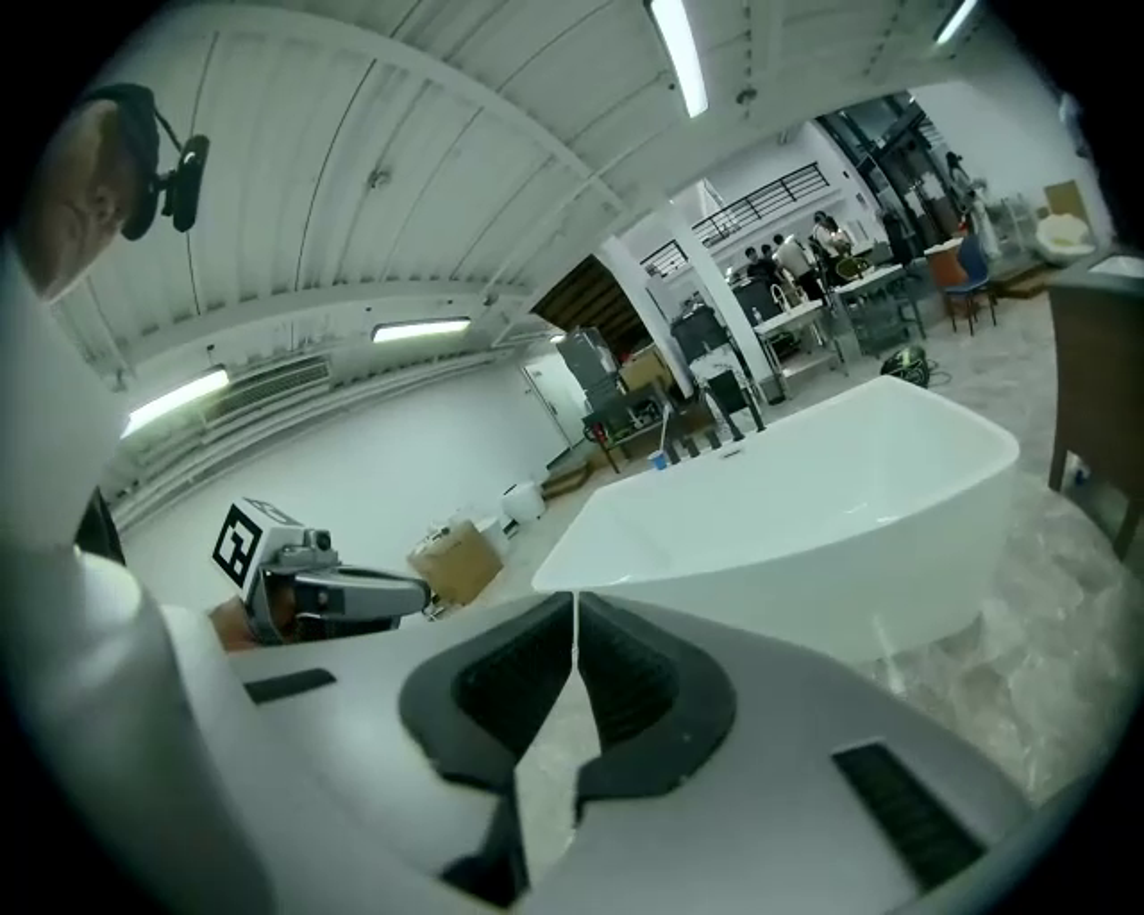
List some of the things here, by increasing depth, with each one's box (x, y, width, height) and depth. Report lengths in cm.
white table: [754, 300, 91, 97], 193.3 cm
cardboard box: [408, 522, 94, 84], 238.4 cm
cardboard box: [620, 345, 54, 46], 300.2 cm

